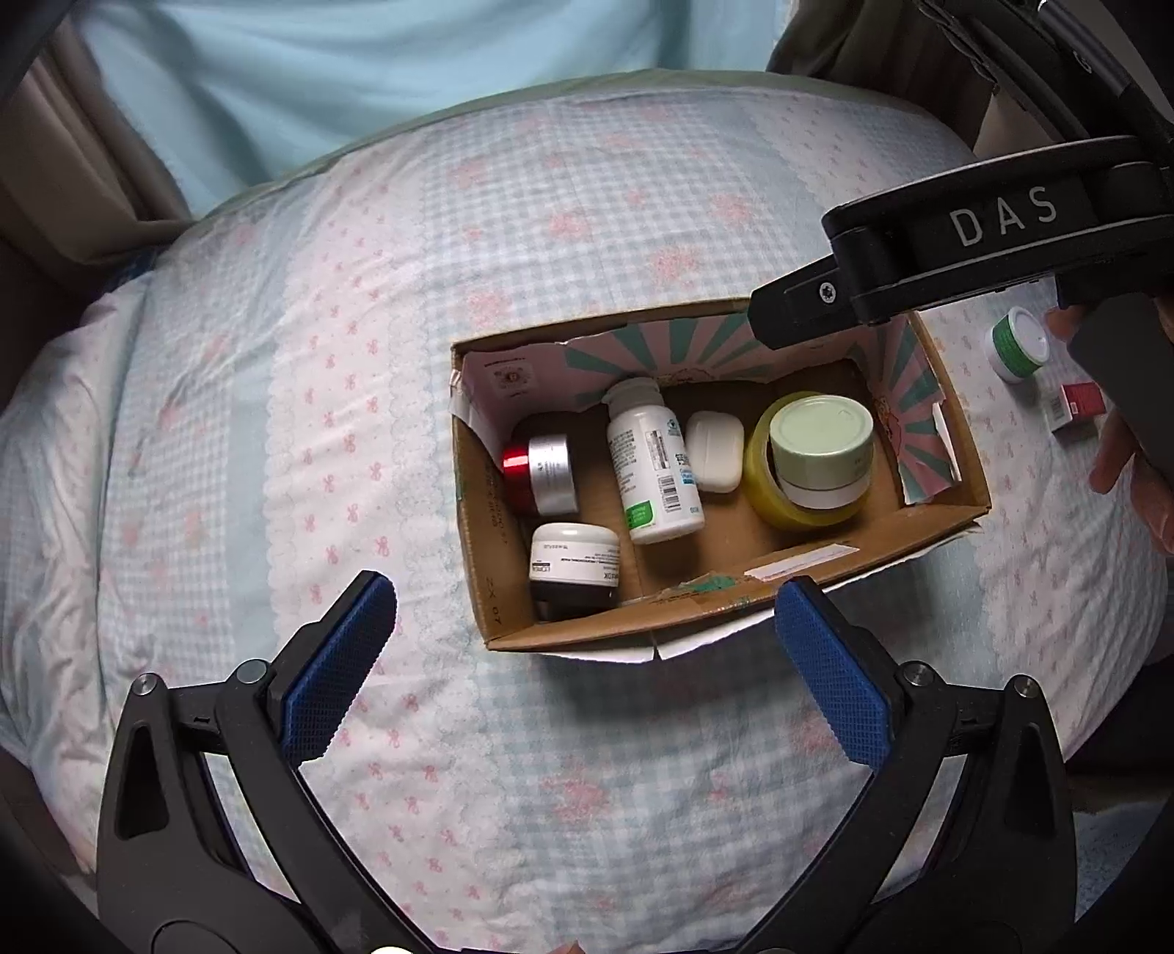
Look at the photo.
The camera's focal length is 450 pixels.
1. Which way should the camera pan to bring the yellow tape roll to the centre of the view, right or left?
right
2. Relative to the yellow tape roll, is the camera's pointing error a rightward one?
no
